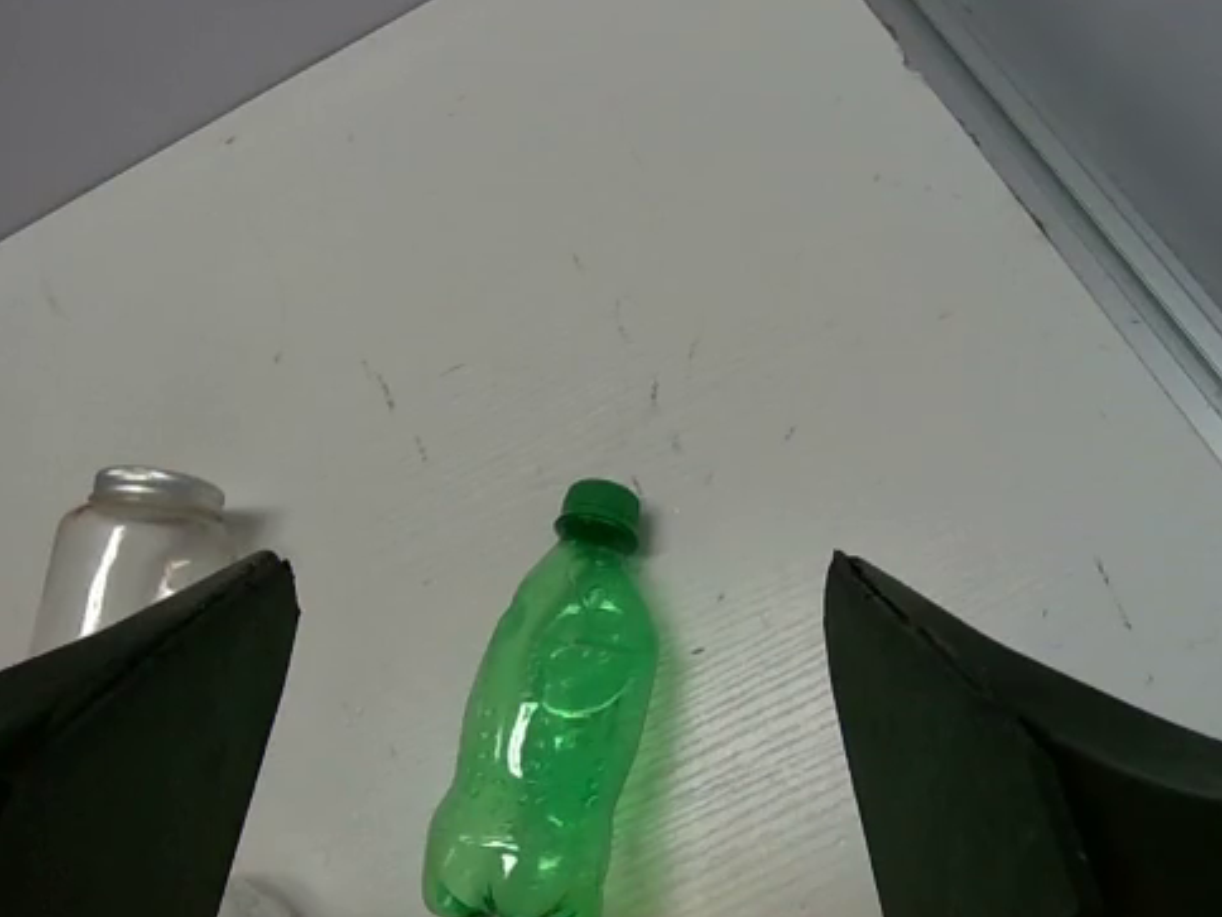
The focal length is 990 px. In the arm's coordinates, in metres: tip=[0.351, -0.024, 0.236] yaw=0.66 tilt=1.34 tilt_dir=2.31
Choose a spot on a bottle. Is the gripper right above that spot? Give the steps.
Bottle: pixel (516, 852)
Spot straight below the gripper: (782, 777)
Error right in the picture ~ -0.075 m
Error up in the picture ~ -0.027 m
Picture right, in the arm's axes = (cos(yaw), sin(yaw)) = (cos(0.66), sin(0.66)) = (0.790, 0.613)
Picture up, in the arm's axes = (-sin(yaw), cos(yaw)) = (-0.613, 0.790)
Move = error right * picture right + error up * picture up = -0.075 * (0.790, 0.613) + (-0.027) * (-0.613, 0.790) = (-0.043, -0.067) m
Target = tip + move = (0.351, -0.024) + (-0.043, -0.067) = (0.308, -0.091) m
Distance to move = sqrt((-0.043)**2 + (-0.067)**2) = 0.080 m
Lined up (within 0.02 m)? 0.080 >= 0.02, so no
